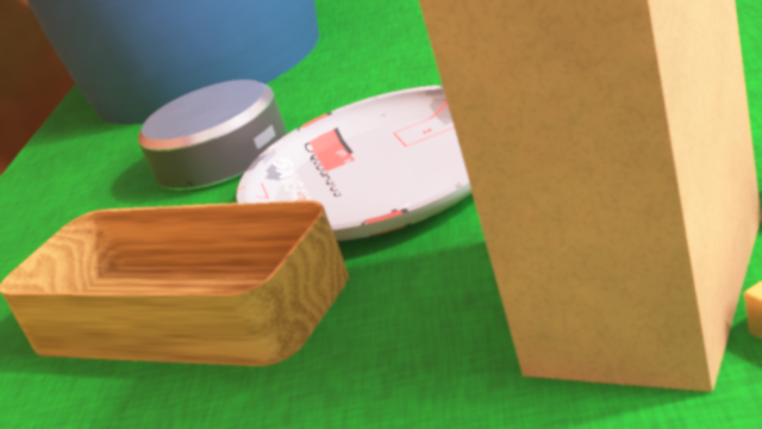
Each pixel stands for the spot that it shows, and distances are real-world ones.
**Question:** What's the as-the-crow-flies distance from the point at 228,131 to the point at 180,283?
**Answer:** ~11.1 cm.

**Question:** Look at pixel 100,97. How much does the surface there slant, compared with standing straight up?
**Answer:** ~10°.

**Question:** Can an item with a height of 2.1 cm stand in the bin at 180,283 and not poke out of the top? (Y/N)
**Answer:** Y.

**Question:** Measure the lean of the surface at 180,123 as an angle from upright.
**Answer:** ~90°.

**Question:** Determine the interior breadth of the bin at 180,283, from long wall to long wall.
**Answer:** ~6.8 cm.

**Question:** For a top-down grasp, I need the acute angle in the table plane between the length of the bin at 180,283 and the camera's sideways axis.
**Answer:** ~24°.

